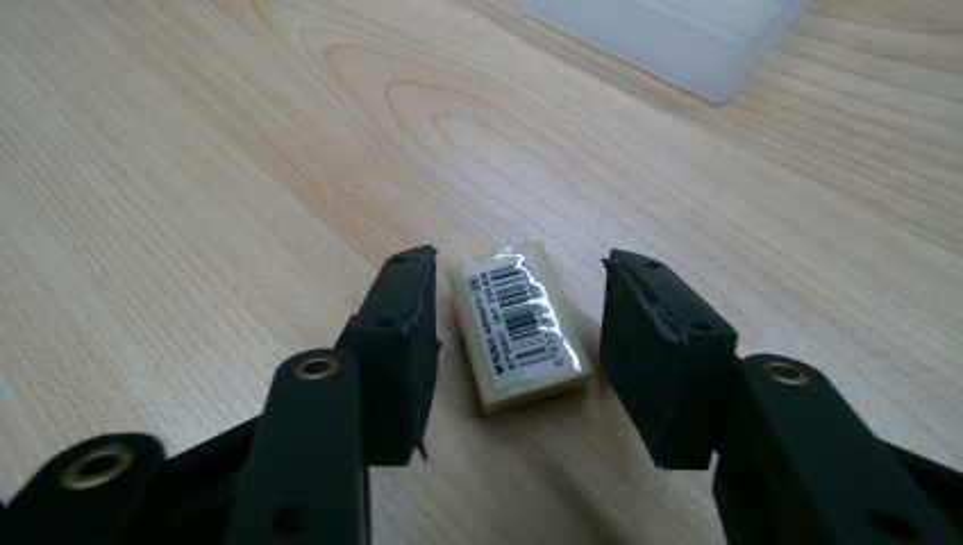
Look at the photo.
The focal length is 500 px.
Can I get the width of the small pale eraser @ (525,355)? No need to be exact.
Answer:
about 2 centimeters
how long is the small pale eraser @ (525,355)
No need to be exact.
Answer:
about 3 centimeters
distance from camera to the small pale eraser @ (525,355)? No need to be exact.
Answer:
about 10 centimeters
